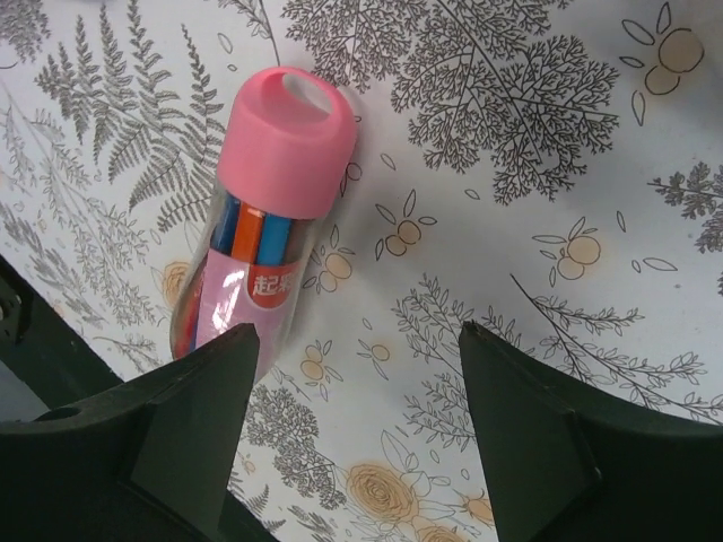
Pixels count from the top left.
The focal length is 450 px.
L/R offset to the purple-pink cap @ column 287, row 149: Left: 22 millimeters.
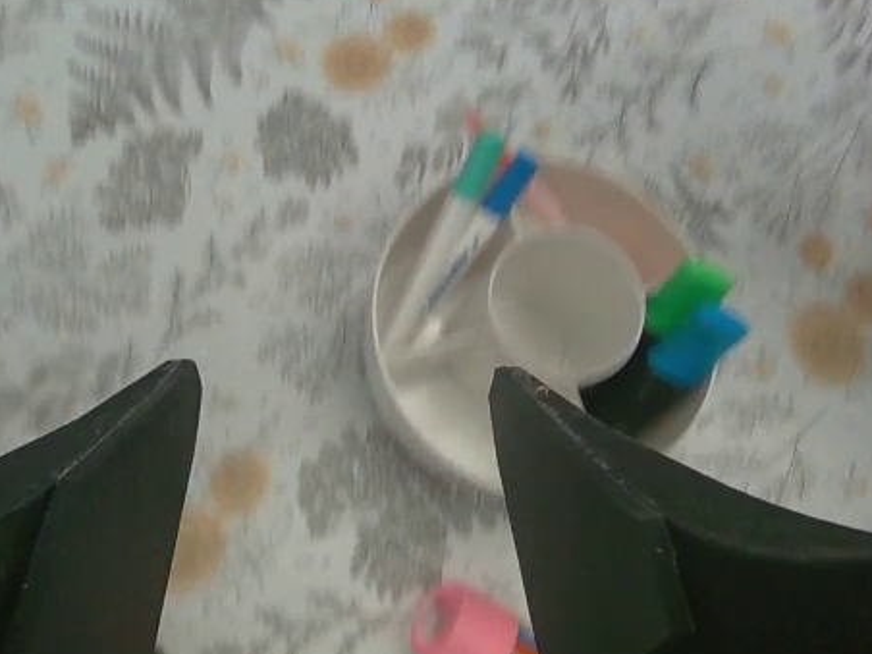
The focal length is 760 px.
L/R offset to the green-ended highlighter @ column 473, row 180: Right: 54 millimeters.
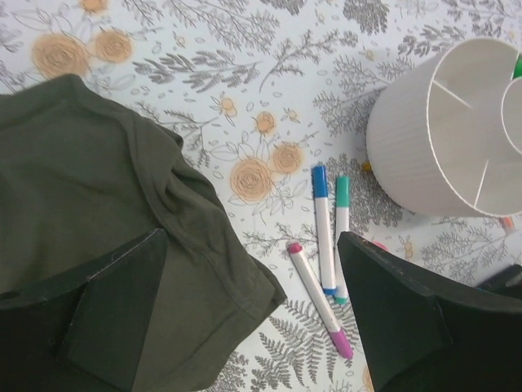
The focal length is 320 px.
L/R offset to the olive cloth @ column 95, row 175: Left: 112 millimeters.
